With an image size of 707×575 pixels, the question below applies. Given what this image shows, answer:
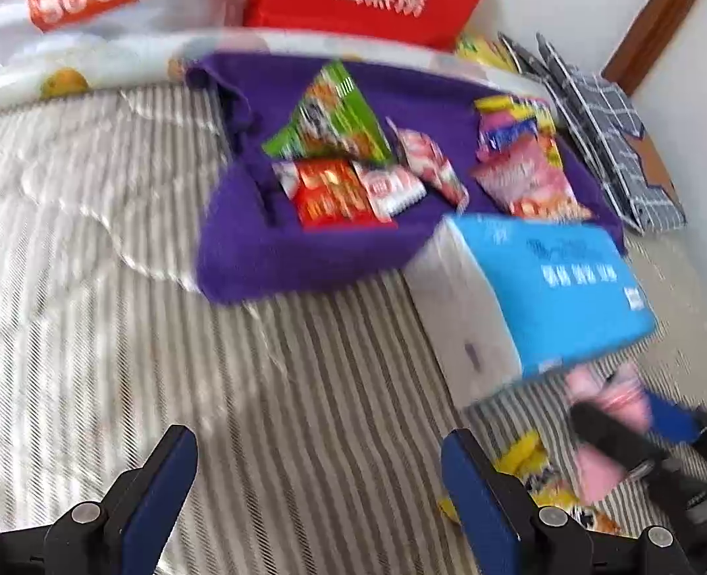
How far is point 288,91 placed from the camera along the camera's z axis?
0.307 metres

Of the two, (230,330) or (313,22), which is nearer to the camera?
(230,330)

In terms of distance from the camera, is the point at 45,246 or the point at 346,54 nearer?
the point at 45,246

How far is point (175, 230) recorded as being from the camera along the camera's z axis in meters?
0.212

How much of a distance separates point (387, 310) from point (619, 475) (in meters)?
0.146

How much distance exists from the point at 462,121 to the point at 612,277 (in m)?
0.224

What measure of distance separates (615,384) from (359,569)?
0.468 ft

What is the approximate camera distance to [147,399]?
15.7 centimetres

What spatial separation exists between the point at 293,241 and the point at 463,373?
105mm

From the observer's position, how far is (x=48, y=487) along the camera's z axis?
0.120 m

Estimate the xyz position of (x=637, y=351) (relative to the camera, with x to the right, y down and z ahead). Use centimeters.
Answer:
(24.7, 4.8, 28.5)

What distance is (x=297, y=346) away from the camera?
0.639ft

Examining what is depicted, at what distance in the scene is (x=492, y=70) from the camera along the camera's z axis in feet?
1.333

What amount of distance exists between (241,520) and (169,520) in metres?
0.074

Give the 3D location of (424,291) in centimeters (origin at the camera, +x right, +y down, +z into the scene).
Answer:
(3.9, 0.2, 22.0)

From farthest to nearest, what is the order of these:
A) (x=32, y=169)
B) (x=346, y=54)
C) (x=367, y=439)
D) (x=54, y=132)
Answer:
(x=346, y=54), (x=54, y=132), (x=32, y=169), (x=367, y=439)

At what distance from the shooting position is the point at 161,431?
0.498ft

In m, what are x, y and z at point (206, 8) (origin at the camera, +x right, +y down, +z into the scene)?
(-0.122, -0.253, 0.282)

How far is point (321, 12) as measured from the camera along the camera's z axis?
333 millimetres

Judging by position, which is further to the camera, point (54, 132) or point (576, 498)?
point (54, 132)

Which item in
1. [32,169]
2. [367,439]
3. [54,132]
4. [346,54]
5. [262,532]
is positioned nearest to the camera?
[262,532]

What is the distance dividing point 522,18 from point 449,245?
1.815ft

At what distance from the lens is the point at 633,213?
0.392 m
